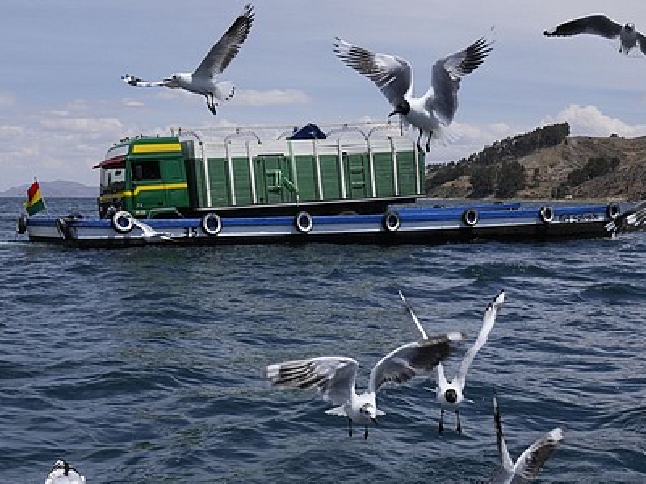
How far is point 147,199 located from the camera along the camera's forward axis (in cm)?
3656

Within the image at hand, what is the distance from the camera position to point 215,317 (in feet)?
68.0

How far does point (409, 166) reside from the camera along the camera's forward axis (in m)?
40.5

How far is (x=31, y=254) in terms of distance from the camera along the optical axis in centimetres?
3490

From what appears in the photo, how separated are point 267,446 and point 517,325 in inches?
392

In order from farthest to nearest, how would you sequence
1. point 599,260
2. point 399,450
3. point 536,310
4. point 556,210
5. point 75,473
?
point 556,210 → point 599,260 → point 536,310 → point 399,450 → point 75,473

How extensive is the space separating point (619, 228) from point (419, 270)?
62.0 ft

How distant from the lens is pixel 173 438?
1108 centimetres

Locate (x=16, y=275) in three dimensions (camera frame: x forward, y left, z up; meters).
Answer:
(28.35, 9.24, -1.00)

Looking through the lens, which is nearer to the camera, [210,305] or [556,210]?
[210,305]

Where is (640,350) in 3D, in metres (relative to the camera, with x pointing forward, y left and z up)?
(16.94, -5.64, -1.94)

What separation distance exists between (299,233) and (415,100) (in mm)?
23953

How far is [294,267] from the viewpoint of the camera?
2954 cm

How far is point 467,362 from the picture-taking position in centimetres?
881

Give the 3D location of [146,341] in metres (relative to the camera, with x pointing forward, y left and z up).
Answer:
(17.55, 3.30, -1.85)

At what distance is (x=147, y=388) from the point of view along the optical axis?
44.8ft

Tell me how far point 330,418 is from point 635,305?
1295 centimetres

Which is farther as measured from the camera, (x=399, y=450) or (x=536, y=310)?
(x=536, y=310)

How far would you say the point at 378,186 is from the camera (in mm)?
39858

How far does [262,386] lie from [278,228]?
2200 cm

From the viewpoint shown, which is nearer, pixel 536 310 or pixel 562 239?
pixel 536 310

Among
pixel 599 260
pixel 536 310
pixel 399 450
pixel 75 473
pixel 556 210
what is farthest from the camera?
pixel 556 210

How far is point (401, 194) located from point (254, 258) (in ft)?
34.6
